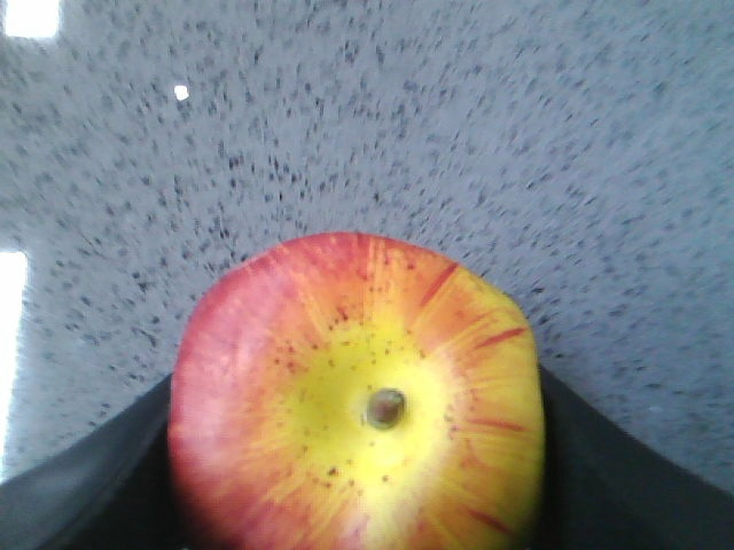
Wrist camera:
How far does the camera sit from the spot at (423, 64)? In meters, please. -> The camera is separated from the spot at (423, 64) by 0.198 m.
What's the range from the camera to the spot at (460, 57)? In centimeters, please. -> The range from the camera to the spot at (460, 57) is 20.0 cm.
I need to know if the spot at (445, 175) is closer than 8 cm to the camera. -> no
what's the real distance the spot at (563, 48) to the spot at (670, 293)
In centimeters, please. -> In the real scene, the spot at (563, 48) and the spot at (670, 293) are separated by 9.4 cm, point to point.
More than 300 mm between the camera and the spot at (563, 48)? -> no
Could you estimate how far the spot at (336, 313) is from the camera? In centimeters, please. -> Along the camera's viewing axis, the spot at (336, 313) is 9.7 cm out.
